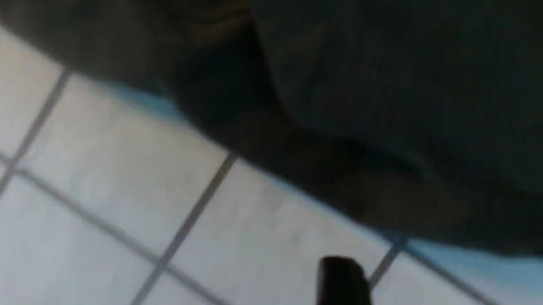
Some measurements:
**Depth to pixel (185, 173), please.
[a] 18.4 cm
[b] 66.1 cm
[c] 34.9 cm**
[a] 18.4 cm

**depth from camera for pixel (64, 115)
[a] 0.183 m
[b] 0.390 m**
[a] 0.183 m

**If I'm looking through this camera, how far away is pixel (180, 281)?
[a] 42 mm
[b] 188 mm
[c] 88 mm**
[b] 188 mm

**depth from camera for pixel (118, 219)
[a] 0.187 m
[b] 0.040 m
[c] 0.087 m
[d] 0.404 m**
[a] 0.187 m

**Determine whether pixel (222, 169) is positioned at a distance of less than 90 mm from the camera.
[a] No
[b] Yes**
[a] No

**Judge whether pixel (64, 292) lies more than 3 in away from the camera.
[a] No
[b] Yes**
[b] Yes

